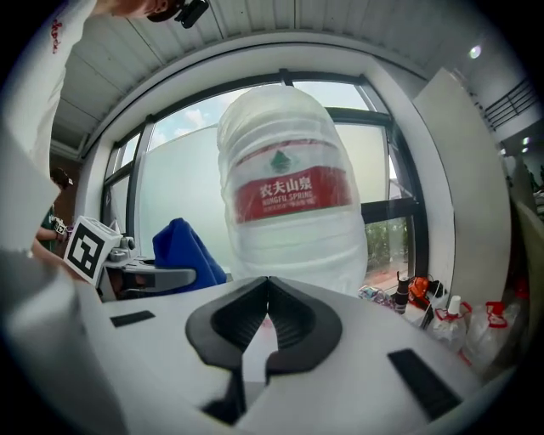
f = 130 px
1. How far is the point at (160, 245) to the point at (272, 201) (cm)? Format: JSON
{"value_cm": 18.2}
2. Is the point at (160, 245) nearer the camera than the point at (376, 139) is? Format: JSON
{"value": true}
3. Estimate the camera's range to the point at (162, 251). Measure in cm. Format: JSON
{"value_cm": 15.7}
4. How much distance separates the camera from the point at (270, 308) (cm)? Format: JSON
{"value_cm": 9.6}
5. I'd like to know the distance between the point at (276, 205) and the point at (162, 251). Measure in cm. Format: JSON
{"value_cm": 18.4}
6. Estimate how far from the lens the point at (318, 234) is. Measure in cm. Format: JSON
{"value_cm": 14.8}
